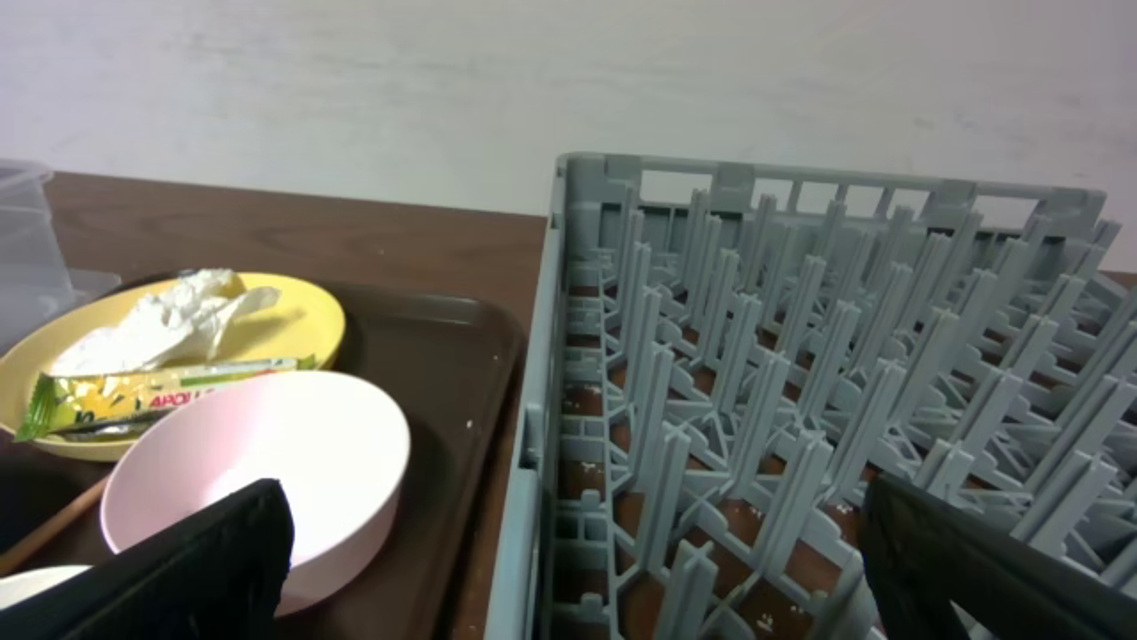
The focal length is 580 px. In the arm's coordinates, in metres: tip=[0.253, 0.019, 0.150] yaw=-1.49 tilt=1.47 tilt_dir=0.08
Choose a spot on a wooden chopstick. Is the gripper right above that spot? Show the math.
Wooden chopstick: at (41, 536)
Where the gripper would land: below the image
Offset right in the image ≈ -0.227 m
Offset up in the image ≈ 0.104 m
Image right, in the arm's axes = (cos(yaw), sin(yaw)) = (cos(-1.49), sin(-1.49)) = (0.081, -0.997)
Image up, in the arm's axes = (-sin(yaw), cos(yaw)) = (0.997, 0.081)
Move = offset right × image right + offset up × image up = -0.227 × (0.081, -0.997) + 0.104 × (0.997, 0.081) = (0.085, 0.235) m
New position = tip + move = (0.253, 0.019) + (0.085, 0.235) = (0.338, 0.254) m
Length of the move = √(0.085² + 0.235²) = 0.250 m
Lined up (within 0.02 m)? 0.250 ≥ 0.02, so no
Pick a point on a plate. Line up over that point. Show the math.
Plate: at (294, 329)
Where the gripper would land: below the image
Offset right in the image ≈ -0.180 m
Offset up in the image ≈ 0.267 m
Image right, in the arm's axes = (cos(yaw), sin(yaw)) = (cos(-1.49), sin(-1.49)) = (0.081, -0.997)
Image up, in the arm's axes = (-sin(yaw), cos(yaw)) = (0.997, 0.081)
Move = offset right × image right + offset up × image up = -0.180 × (0.081, -0.997) + 0.267 × (0.997, 0.081) = (0.252, 0.201) m
New position = tip + move = (0.253, 0.019) + (0.252, 0.201) = (0.505, 0.220) m
Length of the move = √(0.252² + 0.201²) = 0.322 m
Lined up to begin with (within 0.02 m)? 0.322 ≥ 0.02, so no
